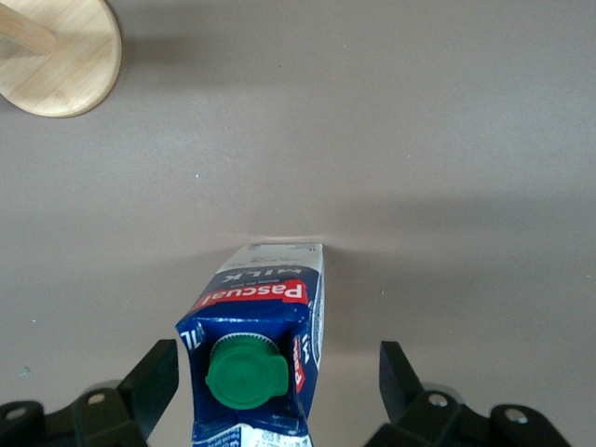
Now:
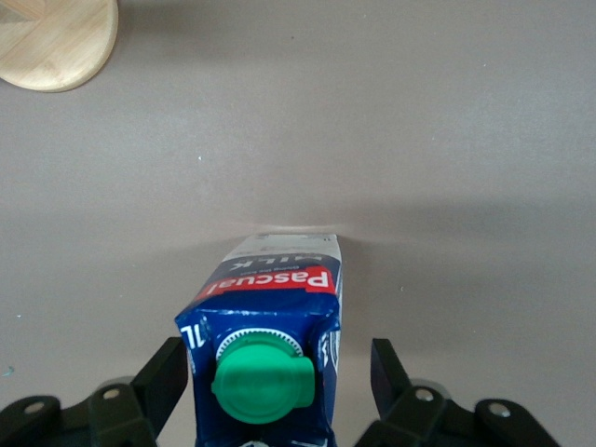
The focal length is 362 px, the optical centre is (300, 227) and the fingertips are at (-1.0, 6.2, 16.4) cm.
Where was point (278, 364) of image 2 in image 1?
[259, 361]
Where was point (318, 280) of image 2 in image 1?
[294, 292]
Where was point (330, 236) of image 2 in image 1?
[316, 245]
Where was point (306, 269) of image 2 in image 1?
[285, 282]
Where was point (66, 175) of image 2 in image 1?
[75, 192]
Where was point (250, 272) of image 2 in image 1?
[239, 284]
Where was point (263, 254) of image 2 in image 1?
[252, 266]
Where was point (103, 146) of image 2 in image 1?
[109, 166]
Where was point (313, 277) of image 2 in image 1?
[289, 289]
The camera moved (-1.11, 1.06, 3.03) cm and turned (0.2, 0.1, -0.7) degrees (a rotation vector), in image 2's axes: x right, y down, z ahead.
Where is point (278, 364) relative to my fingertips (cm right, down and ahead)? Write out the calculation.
Same point in image 1: (259, 361)
Lens distortion: small
Without the rotation = (259, 361) rotated by (-0.2, -0.1, 0.7) degrees = (257, 362)
Parallax in x = 257 - 278 = -21 px
Pixels from centre = 257 - 300 = -43 px
Depth = (focal length * move right - pixels from centre * move ahead) / parallax = (362 * (-1.11) - (-43) * 3.03) / (-21) = (-401.82 - (-130.29)) / (-21) = -271.53 / (-21) = 12.9 cm
Right of the camera = (x - centre x) * depth / focal length = (278 - 300) * 12.9 / 362 = -0.8 cm
Down from the camera = (y - centre y) * depth / focal length = (364 - 227) * 12.9 / 362 = 4.9 cm
Offset = (right, down, depth) - fingertips = (-0.8, 4.9, 12.9) - (-1.0, 6.2, 16.4) = (0.2, -1.3, -3.5) cm
Between the fingers? maybe
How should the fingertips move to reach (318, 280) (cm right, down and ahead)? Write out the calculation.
Same point in image 1: (294, 292)
Lens distortion: small
Without the rotation = (294, 292) rotated by (-0.2, -0.1, 0.7) degrees = (293, 293)
Parallax in x = 293 - 318 = -25 px
Pixels from centre = 293 - 300 = -7 px
Depth = (focal length * move right - pixels from centre * move ahead) / parallax = (362 * (-1.11) - (-7) * 3.03) / (-25) = (-401.82 - (-21.21)) / (-25) = -380.61 / (-25) = 15.2 cm
Right of the camera = (x - centre x) * depth / focal length = (318 - 300) * 15.2 / 362 = 0.8 cm
Down from the camera = (y - centre y) * depth / focal length = (280 - 227) * 15.2 / 362 = 2.2 cm
Offset = (right, down, depth) - fingertips = (0.8, 2.2, 15.2) - (-1.0, 6.2, 16.4) = (1.8, -4.0, -1.2) cm
Between the fingers? no
